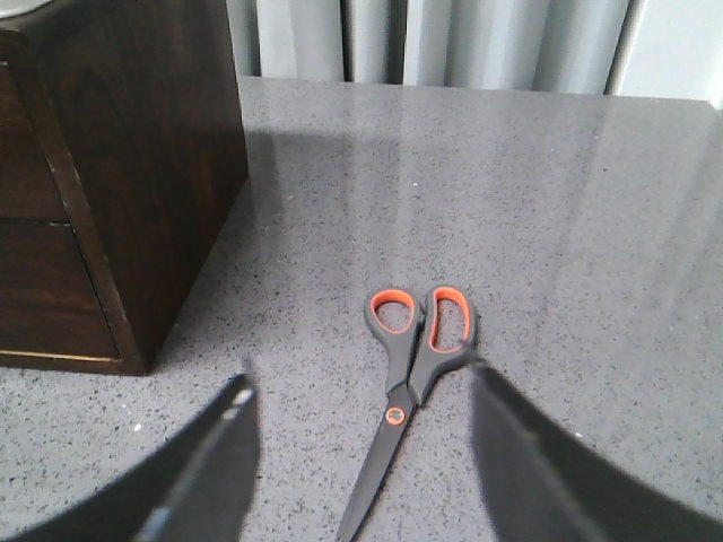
Compared with the spot now at the image centre, does the drawer at x=51, y=316 slip out of the picture earlier or later when the camera turns left? Answer: later
If the camera pans steadily, which direction, left or right, keeps the drawer at x=51, y=316 in view the longest? Answer: left
